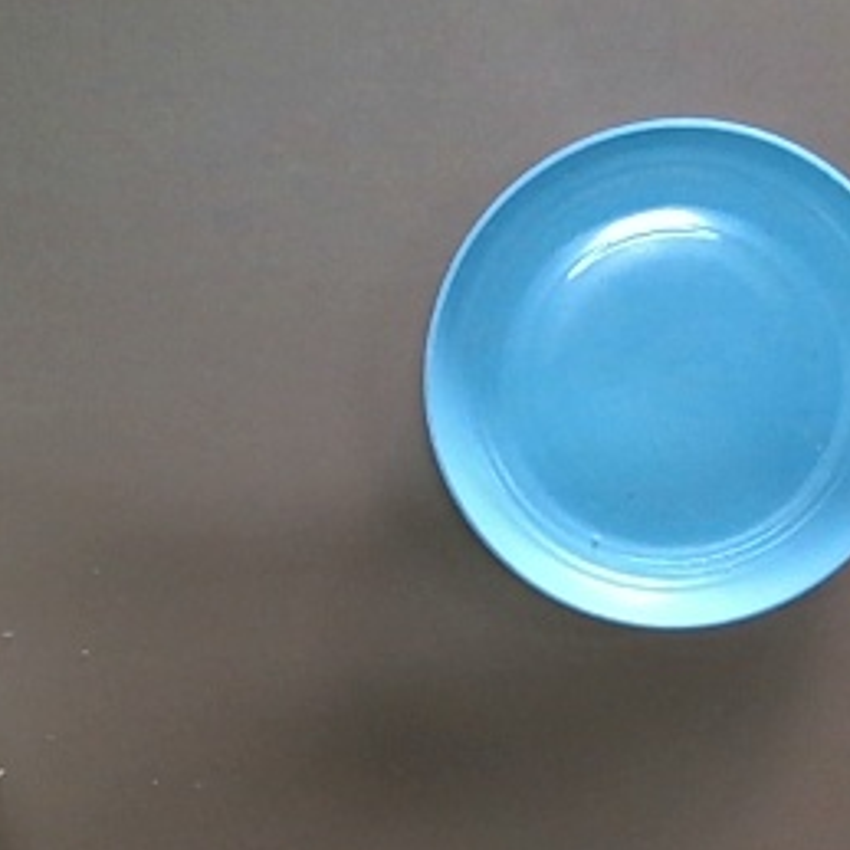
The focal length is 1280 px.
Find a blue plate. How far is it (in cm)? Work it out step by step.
Location: (684, 359)
Edge pixels: (679, 123), (679, 625)
Apparent span = 625 - 123 = 502 px
Physical span ≈ 19.6 cm
Distance from the camera = focal length × physical span / apparent span = 1280 × 19.6 / 502 = 50.0 cm
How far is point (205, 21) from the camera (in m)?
0.482
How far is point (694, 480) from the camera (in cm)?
52.2
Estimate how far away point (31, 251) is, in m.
0.498
